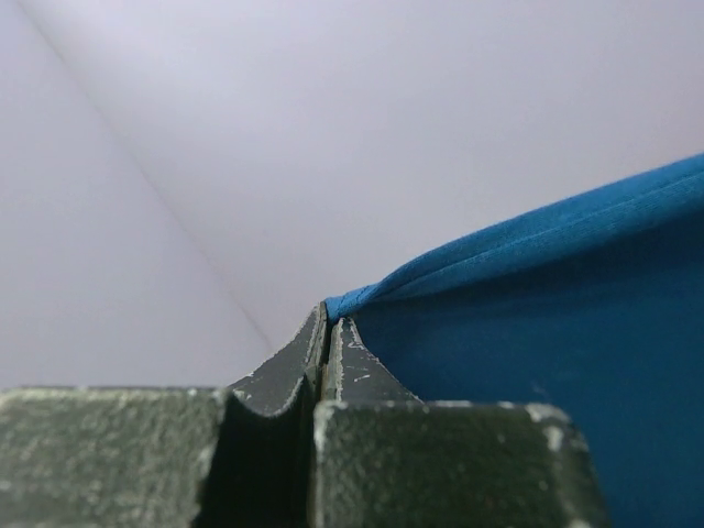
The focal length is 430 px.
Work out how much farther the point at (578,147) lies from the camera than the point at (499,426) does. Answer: about 26.9 inches
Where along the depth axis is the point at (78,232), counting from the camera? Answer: about 21.3 inches
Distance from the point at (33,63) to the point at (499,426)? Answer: about 30.1 inches
